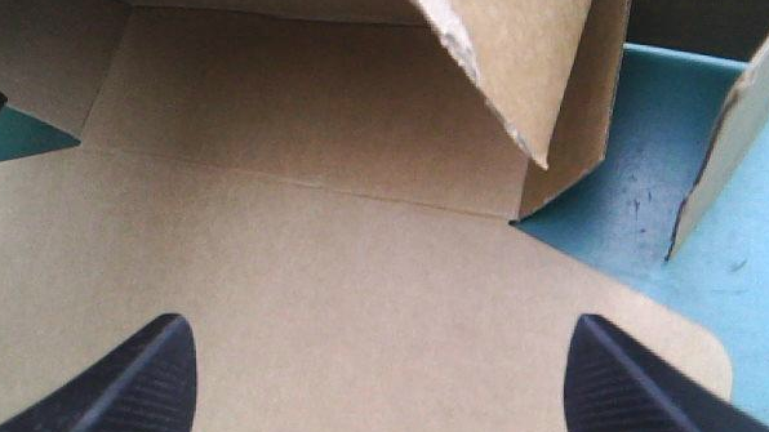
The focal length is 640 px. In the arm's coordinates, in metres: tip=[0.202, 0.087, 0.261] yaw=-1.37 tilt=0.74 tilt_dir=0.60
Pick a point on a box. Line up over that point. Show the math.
Box: pixel (315, 105)
Spot straight below the gripper: (505, 381)
Gap right in the image ≈ -0.097 m
Gap up in the image ≈ 0.146 m
Image right, in the arm's axes = (cos(yaw), sin(yaw)) = (cos(-1.37), sin(-1.37)) = (0.199, -0.980)
Image up, in the arm's axes = (-sin(yaw), cos(yaw)) = (0.980, 0.199)
Move = gap right × image right + gap up × image up = -0.097 × (0.199, -0.980) + 0.146 × (0.980, 0.199) = (0.124, 0.124) m
Goal = tip + move = (0.202, 0.087) + (0.124, 0.124) = (0.326, 0.211) m
Length of the move = √(0.124² + 0.124²) = 0.175 m
Lined up already (within 0.02 m)? 0.175 ≥ 0.02, so no
